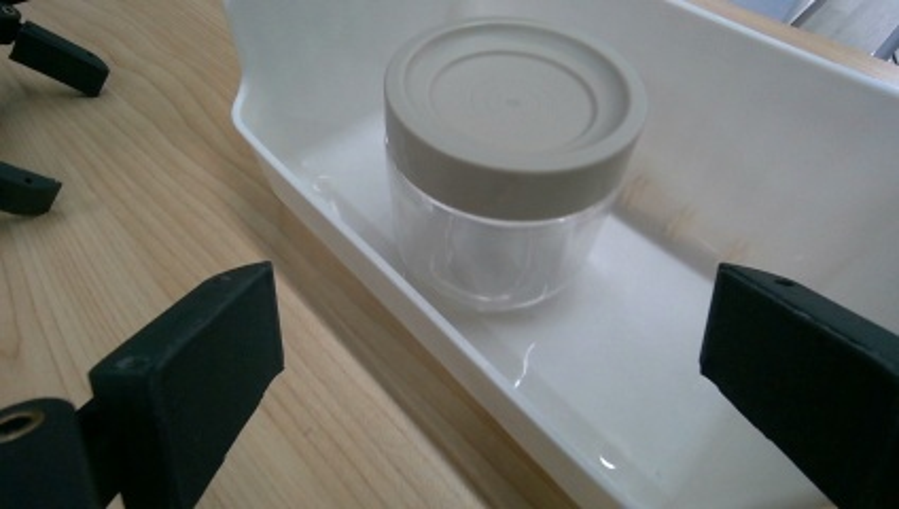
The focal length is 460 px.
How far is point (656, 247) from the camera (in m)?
0.215
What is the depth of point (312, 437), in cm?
16.3
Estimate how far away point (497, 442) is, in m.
0.163
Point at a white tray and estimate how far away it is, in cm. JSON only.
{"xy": [762, 187], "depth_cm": 18.0}
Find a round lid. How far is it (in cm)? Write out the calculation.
Position in the image: (516, 100)
Edges: (386, 119), (643, 119)
Size in pixels = 643 - 386 = 257 px
Actual size ≈ 7.3 cm
Distance from the camera = focal length · actual size / size in pixels = 460 · 7.3 / 257 = 13.1 cm
